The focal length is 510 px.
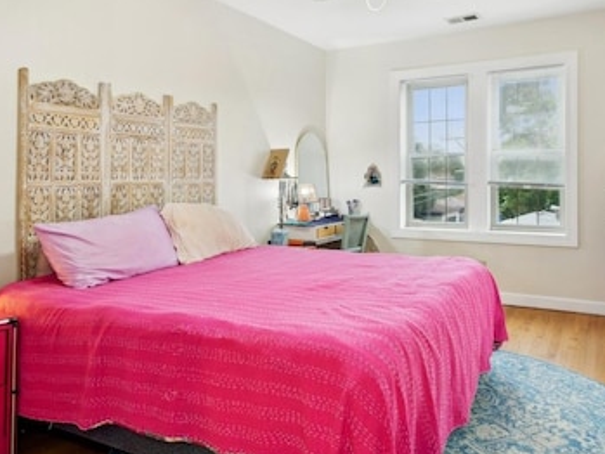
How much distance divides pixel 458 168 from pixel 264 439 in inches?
156

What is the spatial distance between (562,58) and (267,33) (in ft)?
8.68

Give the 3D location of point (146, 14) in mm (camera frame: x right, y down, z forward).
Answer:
(-1060, -1454, 3420)

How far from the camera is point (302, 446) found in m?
1.64

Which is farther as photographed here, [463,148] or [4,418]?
[463,148]

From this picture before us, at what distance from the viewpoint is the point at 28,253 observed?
9.27ft

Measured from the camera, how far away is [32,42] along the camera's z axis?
9.08 ft

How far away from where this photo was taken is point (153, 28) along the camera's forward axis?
349 cm

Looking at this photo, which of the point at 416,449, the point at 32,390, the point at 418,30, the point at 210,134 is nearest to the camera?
the point at 416,449

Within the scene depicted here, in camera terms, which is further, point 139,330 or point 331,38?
point 331,38

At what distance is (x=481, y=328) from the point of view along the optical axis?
8.87 ft

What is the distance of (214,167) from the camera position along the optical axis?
407cm

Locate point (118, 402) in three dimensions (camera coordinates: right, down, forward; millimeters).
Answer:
(-700, 666, 2028)

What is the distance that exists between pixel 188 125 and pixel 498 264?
3133mm

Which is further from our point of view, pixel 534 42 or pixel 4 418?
pixel 534 42

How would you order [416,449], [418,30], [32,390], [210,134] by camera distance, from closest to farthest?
[416,449]
[32,390]
[210,134]
[418,30]

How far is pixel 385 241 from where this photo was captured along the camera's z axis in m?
5.44

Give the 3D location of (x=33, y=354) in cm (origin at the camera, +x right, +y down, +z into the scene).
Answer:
(-117, 55, 230)

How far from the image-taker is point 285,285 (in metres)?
2.57

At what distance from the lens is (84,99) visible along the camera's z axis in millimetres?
3030

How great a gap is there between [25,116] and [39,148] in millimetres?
181

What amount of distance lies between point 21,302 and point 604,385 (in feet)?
10.4

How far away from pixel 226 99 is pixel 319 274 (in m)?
2.02
